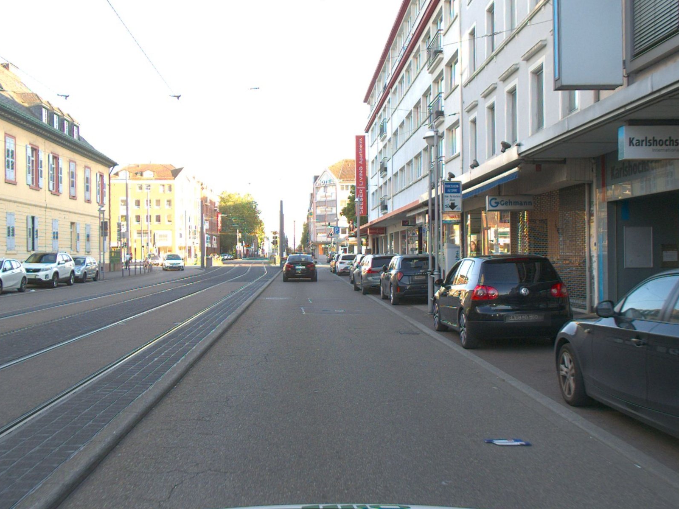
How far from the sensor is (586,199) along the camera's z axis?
16185 millimetres

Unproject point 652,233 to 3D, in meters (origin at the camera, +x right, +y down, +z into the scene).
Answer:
(6.77, -0.43, 15.05)

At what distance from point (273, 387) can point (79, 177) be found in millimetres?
46521

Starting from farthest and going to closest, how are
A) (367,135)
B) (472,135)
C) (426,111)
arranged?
1. (367,135)
2. (426,111)
3. (472,135)

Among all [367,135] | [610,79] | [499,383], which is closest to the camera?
[499,383]

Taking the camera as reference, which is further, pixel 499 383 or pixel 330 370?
pixel 330 370

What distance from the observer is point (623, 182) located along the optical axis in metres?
14.3

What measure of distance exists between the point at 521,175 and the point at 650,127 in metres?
7.85

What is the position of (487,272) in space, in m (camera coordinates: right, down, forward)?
(2.35, 0.27, 10.94)

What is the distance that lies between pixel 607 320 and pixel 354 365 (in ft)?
12.8

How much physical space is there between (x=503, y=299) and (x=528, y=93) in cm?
1140

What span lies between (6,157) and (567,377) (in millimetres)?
37302

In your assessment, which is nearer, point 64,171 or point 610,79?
point 610,79

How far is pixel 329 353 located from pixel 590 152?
781 cm

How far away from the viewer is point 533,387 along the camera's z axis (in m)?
8.03

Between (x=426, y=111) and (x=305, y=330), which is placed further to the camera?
(x=426, y=111)

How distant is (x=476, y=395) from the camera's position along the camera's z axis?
762 cm

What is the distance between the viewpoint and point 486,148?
81.8 feet

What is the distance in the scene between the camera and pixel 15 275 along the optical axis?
29.2 meters

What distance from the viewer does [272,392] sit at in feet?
25.1

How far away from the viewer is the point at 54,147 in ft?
147

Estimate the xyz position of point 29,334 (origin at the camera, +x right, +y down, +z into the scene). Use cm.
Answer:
(-578, 141, 1261)

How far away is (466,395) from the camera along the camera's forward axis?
7.59 metres
